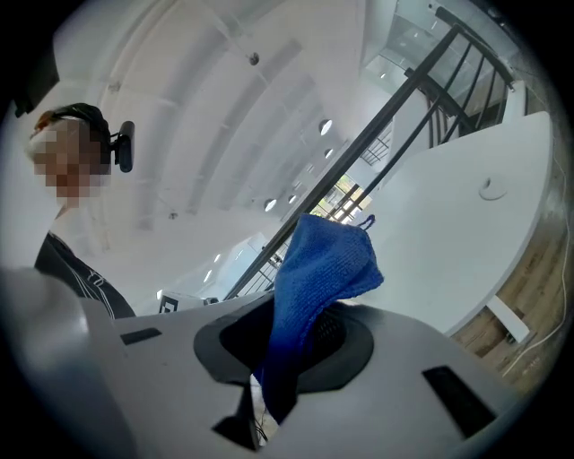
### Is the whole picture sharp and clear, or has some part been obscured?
Most of it is reasonably clear, but the person's face on the left has been pixelated.

### Please report how much more distance separates the camera from the point at (297, 103) than from the cloth located at (314, 278).
3.31 metres

### Measure the straight-line distance from the cloth located at (314, 278) to the point at (211, 120).
3.58 metres

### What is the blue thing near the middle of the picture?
It's a blue cloth with a small hanging loop at its corner.

### For this image, determine the depth of the point at (195, 168).
2.81 metres

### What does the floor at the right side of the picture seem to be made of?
Wood or wood-look planks

